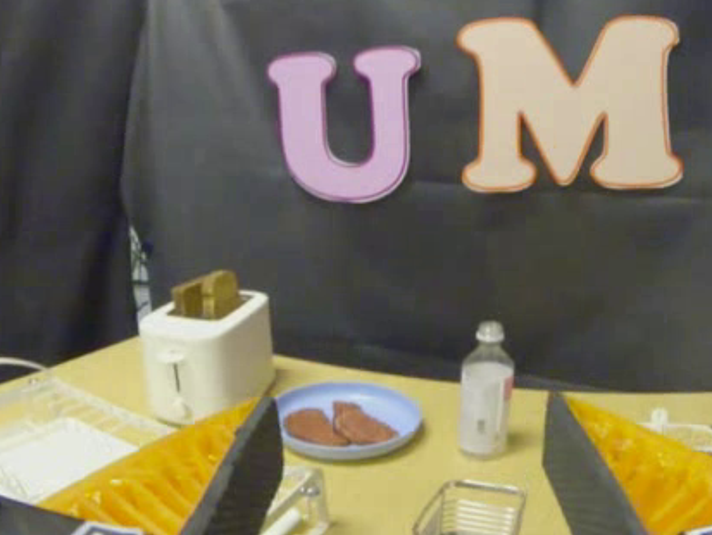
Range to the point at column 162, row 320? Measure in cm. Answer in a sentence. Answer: The point at column 162, row 320 has a depth from the camera of 71.7cm.
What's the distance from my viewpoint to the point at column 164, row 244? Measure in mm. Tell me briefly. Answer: The point at column 164, row 244 sits 1203mm from the camera.
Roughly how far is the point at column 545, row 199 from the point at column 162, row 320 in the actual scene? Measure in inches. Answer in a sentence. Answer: The actual distance between the point at column 545, row 199 and the point at column 162, row 320 is close to 24.0in.
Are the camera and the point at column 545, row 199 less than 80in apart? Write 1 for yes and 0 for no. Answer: 1
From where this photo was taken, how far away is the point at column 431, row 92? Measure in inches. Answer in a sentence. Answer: The point at column 431, row 92 lies at roughly 35.8in from the camera.
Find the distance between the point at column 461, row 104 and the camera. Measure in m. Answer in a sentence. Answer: The point at column 461, row 104 lies at roughly 0.891m from the camera.
